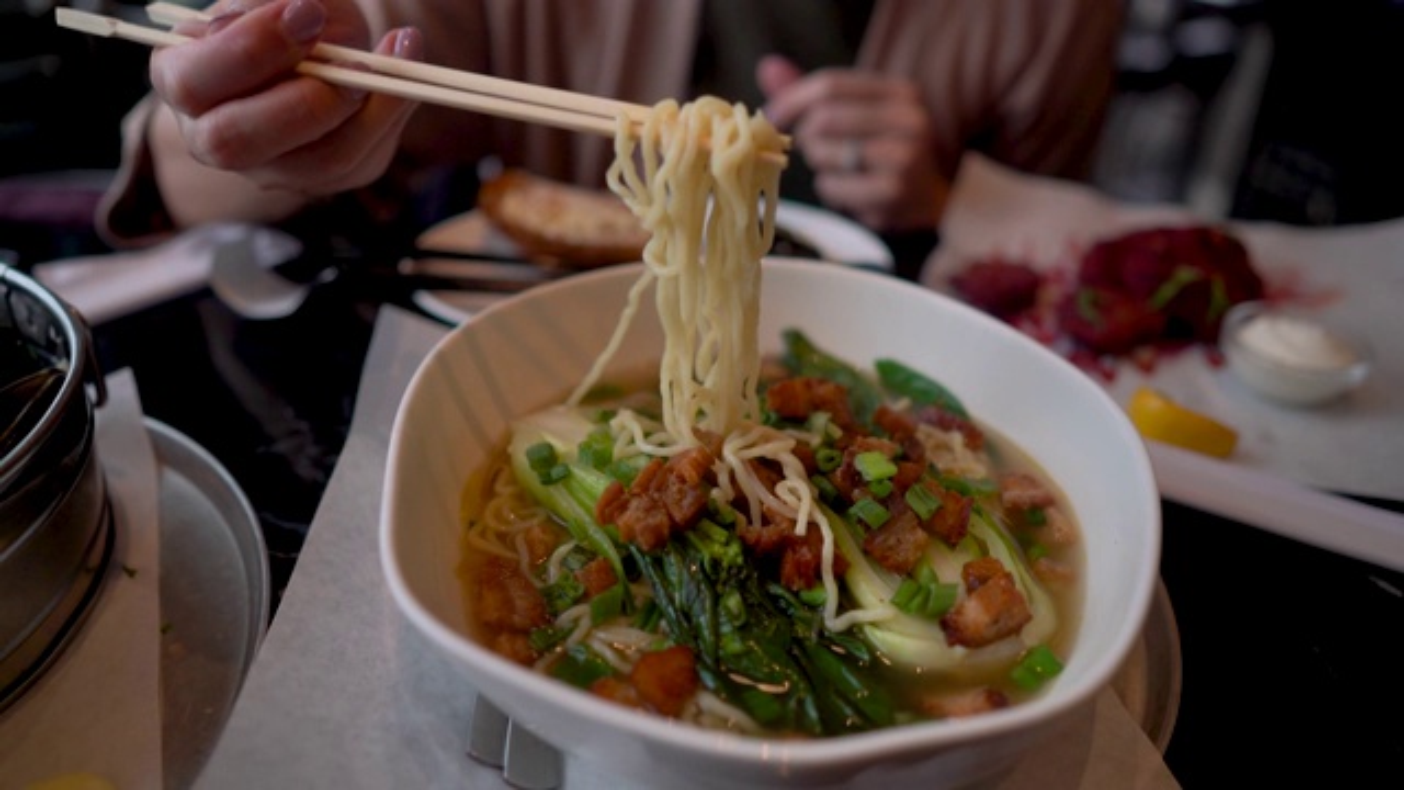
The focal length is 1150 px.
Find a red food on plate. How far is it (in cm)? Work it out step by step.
Position in the image: (1122, 290)
Edge pixels: (964, 299), (1262, 279)
Size in pixels = sqrt((1262 - 964)^2 + (299 - 279)^2) = 299 px
True size: about 14.5 cm
Distance from the camera = focal length * true size / size in pixels = 1150 * 14.5 / 299 = 55.8 cm
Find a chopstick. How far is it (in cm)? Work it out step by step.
Position in the image: (393, 84)
Edge pixels: (55, 14), (630, 115)
Size in pixels = sqrt((630 - 55)^2 + (115 - 14)^2) = 584 px
True size: about 17.0 cm
Distance from the camera = focal length * true size / size in pixels = 1150 * 17.0 / 584 = 33.5 cm
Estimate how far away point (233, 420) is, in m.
0.41
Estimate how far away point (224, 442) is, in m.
0.40
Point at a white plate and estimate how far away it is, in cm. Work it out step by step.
Position in the image: (790, 218)
Edge pixels: (413, 297), (874, 235)
Size in pixels = sqrt((874 - 413)^2 + (297 - 235)^2) = 465 px
True size: about 22.5 cm
Distance from the camera = focal length * true size / size in pixels = 1150 * 22.5 / 465 = 55.6 cm
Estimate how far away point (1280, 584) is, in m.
0.38
